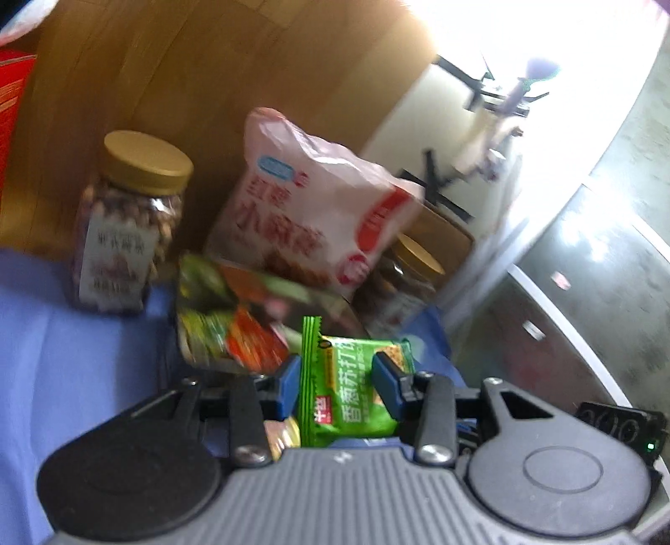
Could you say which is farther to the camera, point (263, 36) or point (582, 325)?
point (582, 325)

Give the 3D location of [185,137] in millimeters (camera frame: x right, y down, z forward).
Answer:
(-156, -150, 255)

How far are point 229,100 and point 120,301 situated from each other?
218 mm

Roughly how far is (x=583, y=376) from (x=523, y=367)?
0.137 m

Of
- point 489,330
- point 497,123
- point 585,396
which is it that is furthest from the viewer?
point 489,330

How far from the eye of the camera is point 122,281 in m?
0.224

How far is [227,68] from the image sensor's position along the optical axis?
22.4 centimetres

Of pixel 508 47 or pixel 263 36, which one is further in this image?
pixel 508 47

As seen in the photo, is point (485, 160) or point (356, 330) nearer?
point (356, 330)

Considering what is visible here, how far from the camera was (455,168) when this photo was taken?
16.94 inches

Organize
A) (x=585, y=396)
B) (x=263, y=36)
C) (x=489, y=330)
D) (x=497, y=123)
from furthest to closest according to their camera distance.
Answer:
1. (x=489, y=330)
2. (x=585, y=396)
3. (x=497, y=123)
4. (x=263, y=36)

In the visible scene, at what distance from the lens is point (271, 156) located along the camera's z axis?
0.892 feet

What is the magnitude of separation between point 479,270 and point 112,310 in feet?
2.199

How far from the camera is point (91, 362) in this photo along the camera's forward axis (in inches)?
7.48

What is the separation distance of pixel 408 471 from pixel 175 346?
0.180 m

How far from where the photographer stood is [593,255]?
476mm

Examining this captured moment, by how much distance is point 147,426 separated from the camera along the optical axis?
63mm

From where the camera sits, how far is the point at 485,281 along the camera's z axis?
25.14 inches

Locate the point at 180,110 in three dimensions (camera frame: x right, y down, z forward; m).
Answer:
(-0.155, -0.171, 0.234)

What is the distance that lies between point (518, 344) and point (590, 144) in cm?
48.6

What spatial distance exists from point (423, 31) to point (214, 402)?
15.89 inches

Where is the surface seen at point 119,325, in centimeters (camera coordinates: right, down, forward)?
(-21.1, 3.5, 23.8)

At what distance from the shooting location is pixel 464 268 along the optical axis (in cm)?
67.5
